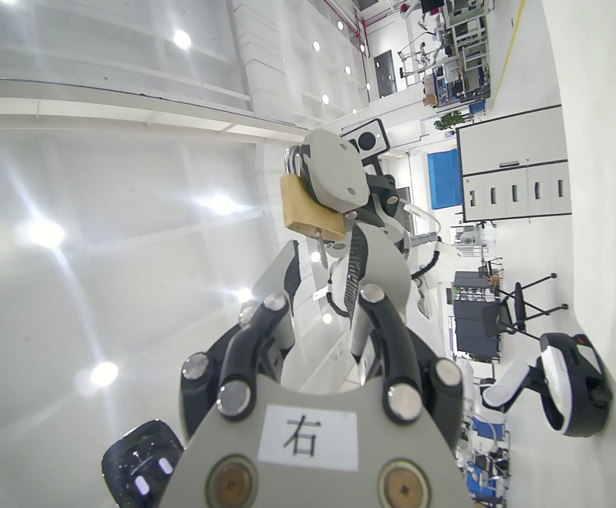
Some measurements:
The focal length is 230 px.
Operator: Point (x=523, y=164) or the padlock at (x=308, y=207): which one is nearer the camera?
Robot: The padlock at (x=308, y=207)
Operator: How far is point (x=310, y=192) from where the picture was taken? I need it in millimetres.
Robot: 136 millimetres
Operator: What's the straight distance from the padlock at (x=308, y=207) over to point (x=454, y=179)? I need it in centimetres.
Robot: 212.8 centimetres
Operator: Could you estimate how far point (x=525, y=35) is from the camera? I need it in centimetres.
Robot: 221.7 centimetres
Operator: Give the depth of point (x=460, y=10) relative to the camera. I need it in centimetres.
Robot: 337.6 centimetres
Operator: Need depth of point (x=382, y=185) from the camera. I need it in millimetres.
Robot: 174 millimetres
